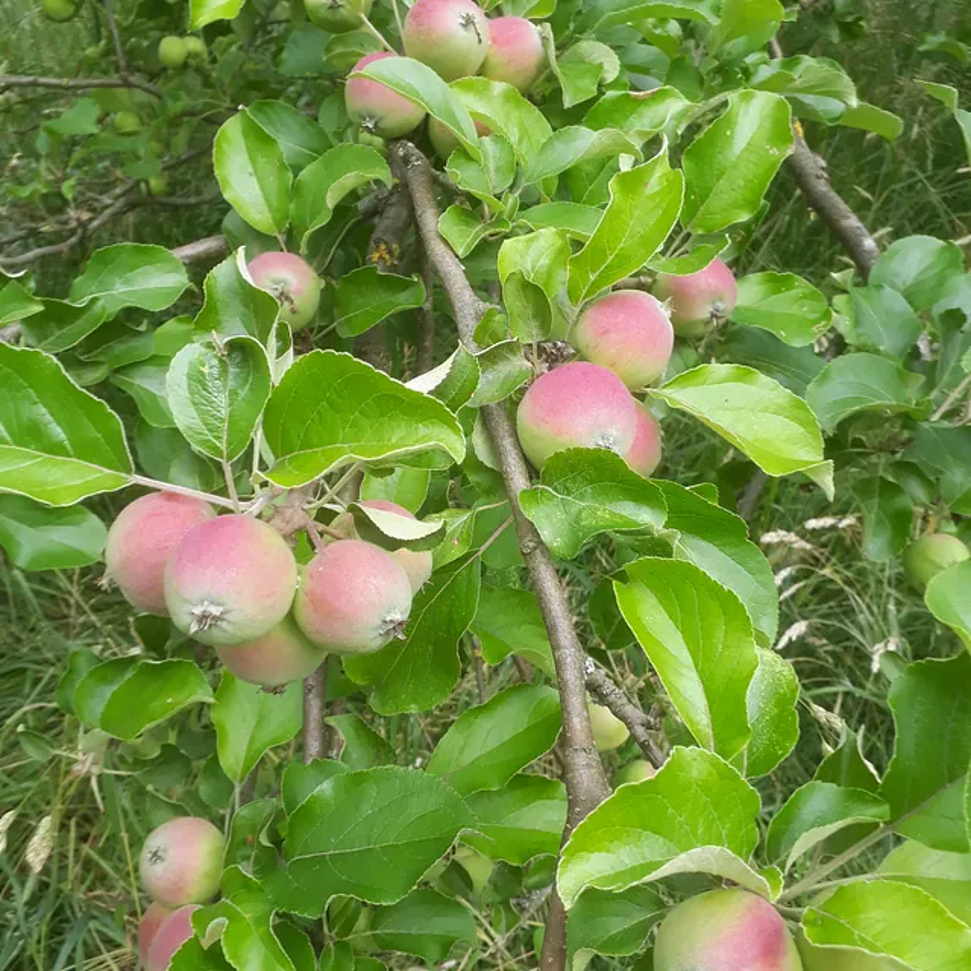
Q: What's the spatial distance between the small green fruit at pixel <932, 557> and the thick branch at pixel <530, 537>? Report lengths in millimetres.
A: That's roughly 315mm.
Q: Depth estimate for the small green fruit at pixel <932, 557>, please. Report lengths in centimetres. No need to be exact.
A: Somewhere near 75cm.
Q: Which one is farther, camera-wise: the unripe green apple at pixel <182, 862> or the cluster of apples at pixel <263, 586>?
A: That's the unripe green apple.
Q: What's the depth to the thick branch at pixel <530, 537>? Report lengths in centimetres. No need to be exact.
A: Approximately 53cm.
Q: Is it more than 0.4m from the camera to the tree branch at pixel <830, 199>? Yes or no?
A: yes
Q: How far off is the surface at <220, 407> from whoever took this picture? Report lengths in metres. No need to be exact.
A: It's 0.51m away.
